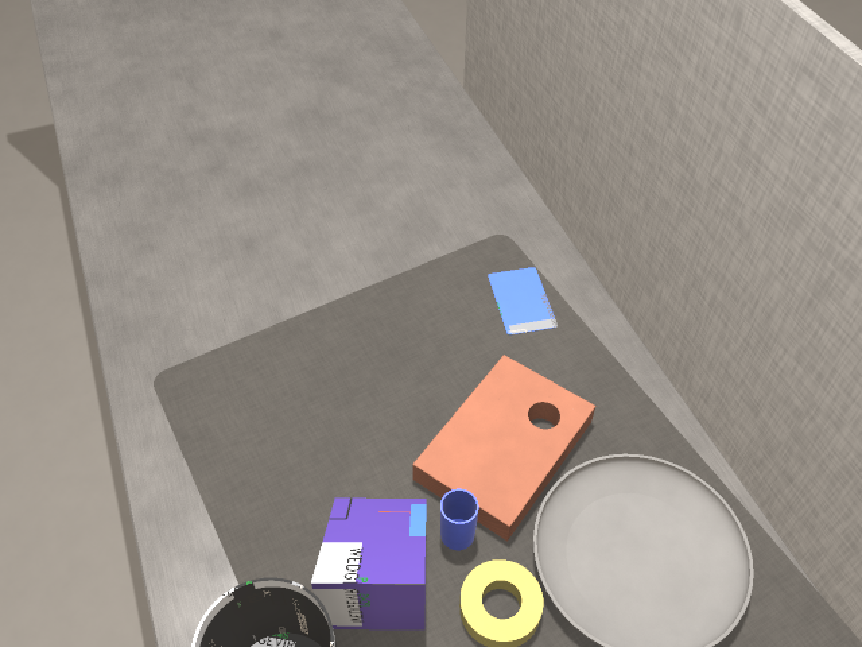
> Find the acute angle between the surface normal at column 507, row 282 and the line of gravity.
0°
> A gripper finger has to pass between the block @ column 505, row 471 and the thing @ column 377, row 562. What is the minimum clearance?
0.8 centimeters
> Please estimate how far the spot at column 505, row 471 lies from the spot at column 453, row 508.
5.7 centimeters
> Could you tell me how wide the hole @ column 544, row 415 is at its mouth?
3.0 centimeters
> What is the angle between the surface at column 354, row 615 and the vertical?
0°
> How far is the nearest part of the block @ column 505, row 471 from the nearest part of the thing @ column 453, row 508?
0.4 centimeters
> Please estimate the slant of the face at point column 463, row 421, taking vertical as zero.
90°
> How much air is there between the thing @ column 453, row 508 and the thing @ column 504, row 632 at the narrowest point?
2.4 centimeters
